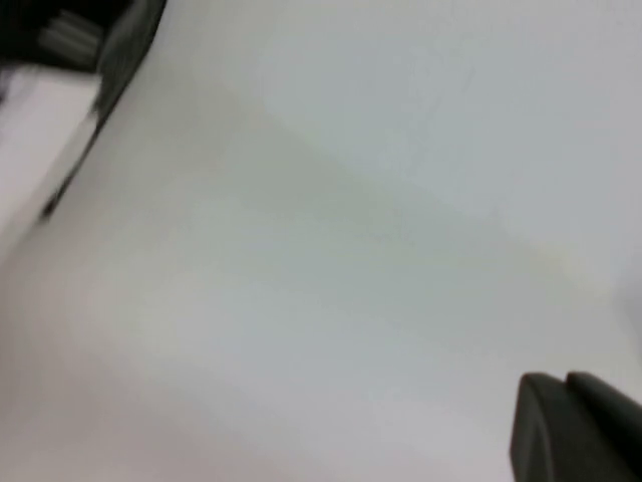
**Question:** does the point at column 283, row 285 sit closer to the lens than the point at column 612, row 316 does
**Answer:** yes

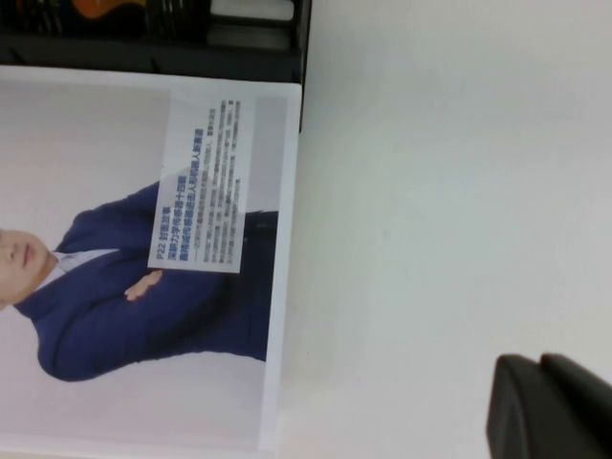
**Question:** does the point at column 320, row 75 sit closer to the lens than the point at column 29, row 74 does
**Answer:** no

